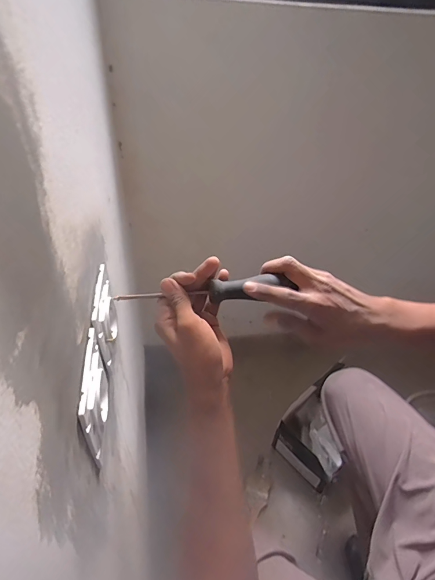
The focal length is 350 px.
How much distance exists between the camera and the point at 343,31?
0.618 m

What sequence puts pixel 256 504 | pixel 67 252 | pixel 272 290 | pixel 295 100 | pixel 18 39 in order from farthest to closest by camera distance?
pixel 256 504, pixel 295 100, pixel 272 290, pixel 67 252, pixel 18 39

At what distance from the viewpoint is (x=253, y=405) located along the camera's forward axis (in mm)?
1192

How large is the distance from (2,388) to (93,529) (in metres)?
0.185

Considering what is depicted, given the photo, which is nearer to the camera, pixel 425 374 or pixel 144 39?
pixel 144 39

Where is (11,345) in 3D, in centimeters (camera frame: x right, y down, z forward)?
(-8.5, 2.3, 14.6)

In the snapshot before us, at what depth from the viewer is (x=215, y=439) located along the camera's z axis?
0.368 metres

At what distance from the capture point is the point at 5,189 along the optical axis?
0.503 ft

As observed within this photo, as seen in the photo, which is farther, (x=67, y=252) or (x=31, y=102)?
(x=67, y=252)

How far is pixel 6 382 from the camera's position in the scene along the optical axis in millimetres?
138

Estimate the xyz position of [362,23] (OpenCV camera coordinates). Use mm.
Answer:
(253, -465, 613)

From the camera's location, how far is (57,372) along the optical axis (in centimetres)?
20.2

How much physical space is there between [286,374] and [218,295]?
898 millimetres

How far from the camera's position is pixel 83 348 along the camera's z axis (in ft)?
0.896

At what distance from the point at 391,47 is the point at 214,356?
0.662 metres

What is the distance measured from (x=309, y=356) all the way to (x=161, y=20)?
100.4cm

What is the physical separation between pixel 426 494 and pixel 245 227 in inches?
28.83

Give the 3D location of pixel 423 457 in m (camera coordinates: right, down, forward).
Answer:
(0.315, 0.257, 0.538)

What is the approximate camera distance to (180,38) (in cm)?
61.2

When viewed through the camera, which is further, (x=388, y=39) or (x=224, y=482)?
(x=388, y=39)

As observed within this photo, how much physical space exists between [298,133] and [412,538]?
2.541 feet

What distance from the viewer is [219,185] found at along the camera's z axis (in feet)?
3.120

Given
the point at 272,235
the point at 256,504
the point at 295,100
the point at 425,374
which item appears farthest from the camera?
the point at 425,374
